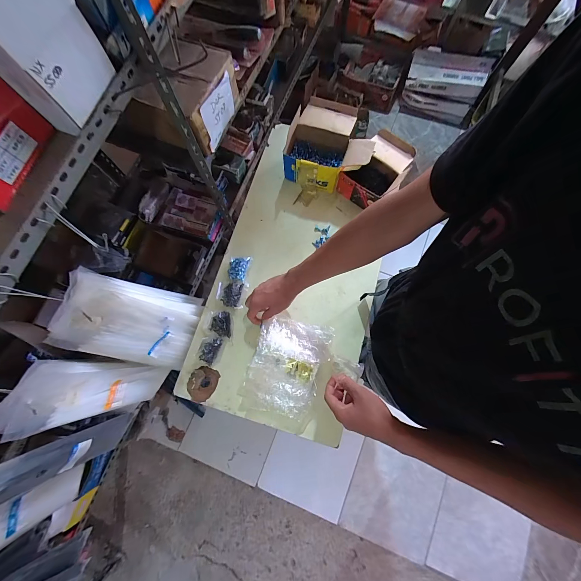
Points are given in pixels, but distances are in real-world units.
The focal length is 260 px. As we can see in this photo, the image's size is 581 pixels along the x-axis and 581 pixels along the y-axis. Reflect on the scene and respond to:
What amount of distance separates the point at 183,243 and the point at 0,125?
0.579 meters

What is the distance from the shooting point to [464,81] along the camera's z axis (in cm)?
148.2

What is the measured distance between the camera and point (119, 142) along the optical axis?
0.694 metres

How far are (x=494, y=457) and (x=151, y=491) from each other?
144.2 centimetres

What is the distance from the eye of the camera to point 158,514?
1.184 m

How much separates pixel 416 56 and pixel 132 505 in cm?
274.7

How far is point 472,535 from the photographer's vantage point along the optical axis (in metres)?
1.162

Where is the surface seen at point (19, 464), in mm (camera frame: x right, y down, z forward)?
(-397, 255, 383)

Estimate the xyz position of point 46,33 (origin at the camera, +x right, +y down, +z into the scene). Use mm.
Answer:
(-310, -327, 333)

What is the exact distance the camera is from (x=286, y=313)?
0.629 meters

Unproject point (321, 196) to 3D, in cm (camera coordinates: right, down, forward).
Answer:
(8.4, -25.9, 72.2)

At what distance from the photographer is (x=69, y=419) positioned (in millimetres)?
451

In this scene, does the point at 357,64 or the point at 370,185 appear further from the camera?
the point at 357,64

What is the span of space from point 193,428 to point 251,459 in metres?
0.316

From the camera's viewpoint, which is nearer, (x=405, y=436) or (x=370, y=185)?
(x=405, y=436)

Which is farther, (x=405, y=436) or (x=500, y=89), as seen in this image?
(x=500, y=89)

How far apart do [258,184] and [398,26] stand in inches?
67.46

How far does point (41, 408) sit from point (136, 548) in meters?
1.269

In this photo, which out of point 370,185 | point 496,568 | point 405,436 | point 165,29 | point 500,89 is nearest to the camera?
point 405,436

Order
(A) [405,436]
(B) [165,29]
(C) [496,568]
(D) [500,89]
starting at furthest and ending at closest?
(D) [500,89]
(C) [496,568]
(B) [165,29]
(A) [405,436]

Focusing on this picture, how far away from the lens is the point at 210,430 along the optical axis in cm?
127.2

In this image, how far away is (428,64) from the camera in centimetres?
149.6

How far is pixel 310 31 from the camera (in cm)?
114.8
